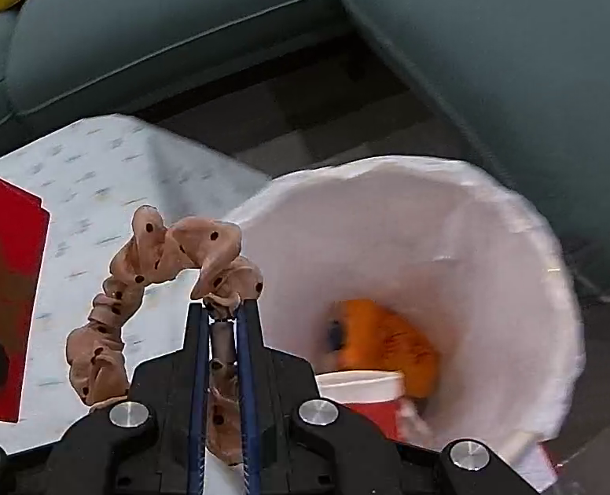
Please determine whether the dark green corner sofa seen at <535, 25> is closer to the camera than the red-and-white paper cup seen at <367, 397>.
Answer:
no
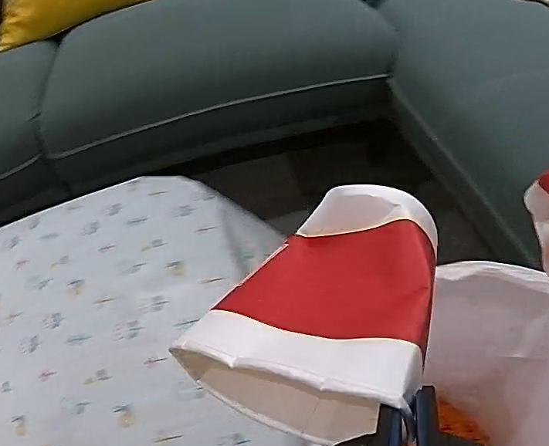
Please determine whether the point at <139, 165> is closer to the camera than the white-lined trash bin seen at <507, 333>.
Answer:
no
